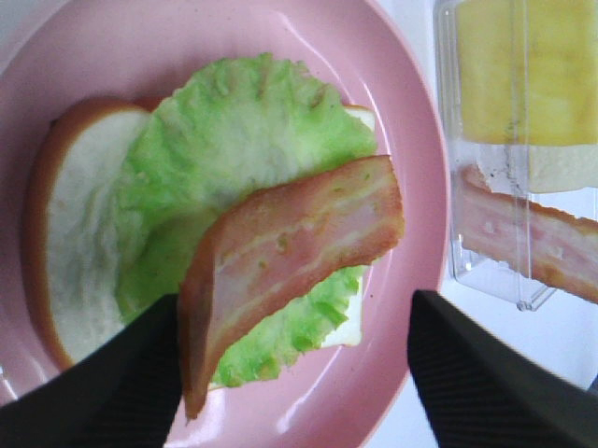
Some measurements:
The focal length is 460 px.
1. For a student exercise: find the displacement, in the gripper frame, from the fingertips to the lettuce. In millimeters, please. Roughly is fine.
20 millimetres to the left, 38 millimetres up, 48 millimetres forward
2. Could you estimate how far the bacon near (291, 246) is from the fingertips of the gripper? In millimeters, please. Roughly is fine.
46 millimetres
